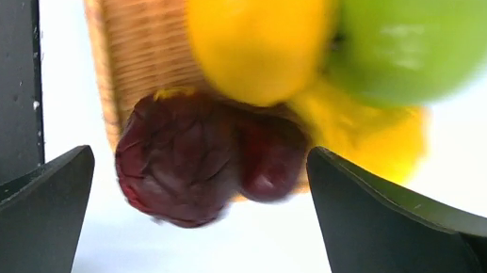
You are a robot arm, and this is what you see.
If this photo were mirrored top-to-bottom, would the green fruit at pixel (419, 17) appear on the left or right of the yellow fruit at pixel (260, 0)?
right
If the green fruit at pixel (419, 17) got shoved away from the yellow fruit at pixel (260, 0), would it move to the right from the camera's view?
yes
